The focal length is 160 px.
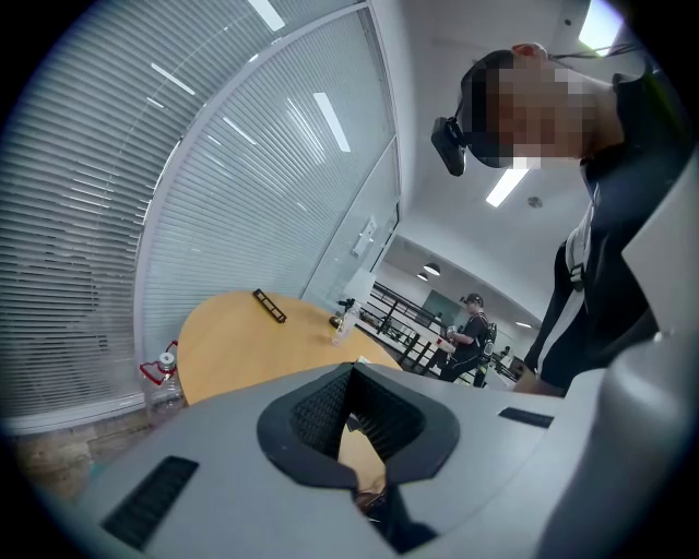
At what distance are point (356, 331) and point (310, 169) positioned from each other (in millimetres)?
1002

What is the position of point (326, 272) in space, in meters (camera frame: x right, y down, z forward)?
(-0.212, -0.066, 1.487)

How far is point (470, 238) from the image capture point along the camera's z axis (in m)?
2.86

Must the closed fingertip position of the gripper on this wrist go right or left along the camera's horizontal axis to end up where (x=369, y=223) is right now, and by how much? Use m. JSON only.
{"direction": "right", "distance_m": 0.223}

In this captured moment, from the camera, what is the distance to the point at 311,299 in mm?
1499

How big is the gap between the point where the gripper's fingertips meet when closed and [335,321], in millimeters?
876

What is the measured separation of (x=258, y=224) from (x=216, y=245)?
0.686ft

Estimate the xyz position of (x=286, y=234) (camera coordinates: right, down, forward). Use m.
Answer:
(-0.350, -0.255, 0.873)

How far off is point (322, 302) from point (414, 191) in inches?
99.13

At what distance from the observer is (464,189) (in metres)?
2.20

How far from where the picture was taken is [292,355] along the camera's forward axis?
1.721 ft

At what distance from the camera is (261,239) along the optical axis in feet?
2.44

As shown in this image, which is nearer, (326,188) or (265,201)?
(265,201)

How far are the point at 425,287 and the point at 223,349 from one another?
211.32 inches

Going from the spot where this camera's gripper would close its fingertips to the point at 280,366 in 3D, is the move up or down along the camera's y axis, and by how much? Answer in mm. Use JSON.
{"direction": "down", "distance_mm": 211}

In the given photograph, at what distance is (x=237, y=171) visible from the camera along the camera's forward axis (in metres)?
0.48

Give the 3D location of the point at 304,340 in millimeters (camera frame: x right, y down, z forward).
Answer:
(-188, 253, 652)

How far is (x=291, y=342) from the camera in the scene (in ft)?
1.95

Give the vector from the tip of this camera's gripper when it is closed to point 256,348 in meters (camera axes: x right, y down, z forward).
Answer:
(-0.301, 0.165, 0.346)

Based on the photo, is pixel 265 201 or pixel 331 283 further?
pixel 331 283

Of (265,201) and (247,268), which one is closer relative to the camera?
(265,201)

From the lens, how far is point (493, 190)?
61.60 inches

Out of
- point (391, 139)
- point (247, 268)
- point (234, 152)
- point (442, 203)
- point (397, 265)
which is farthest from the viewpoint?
point (397, 265)

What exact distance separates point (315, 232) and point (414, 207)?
277.5 cm

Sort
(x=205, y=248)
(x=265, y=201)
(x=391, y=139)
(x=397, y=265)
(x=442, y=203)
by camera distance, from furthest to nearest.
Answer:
1. (x=397, y=265)
2. (x=442, y=203)
3. (x=391, y=139)
4. (x=265, y=201)
5. (x=205, y=248)

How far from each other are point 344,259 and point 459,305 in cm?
491.6

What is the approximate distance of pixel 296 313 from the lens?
845 mm
